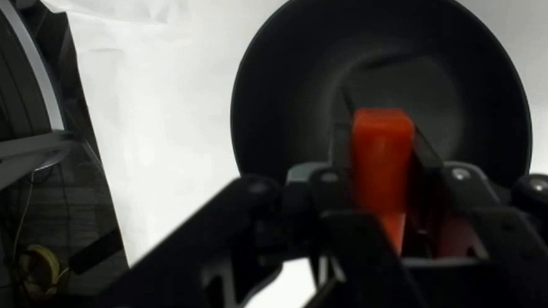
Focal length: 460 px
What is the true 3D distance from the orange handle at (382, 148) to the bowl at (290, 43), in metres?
approximately 0.193 metres
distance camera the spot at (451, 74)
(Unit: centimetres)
approximately 29.4 centimetres
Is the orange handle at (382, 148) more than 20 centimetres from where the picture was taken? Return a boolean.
false
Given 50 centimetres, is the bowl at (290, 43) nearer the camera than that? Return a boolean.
true
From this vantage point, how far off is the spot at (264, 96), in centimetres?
approximately 33.6 centimetres
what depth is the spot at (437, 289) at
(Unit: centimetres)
approximately 8.6 centimetres
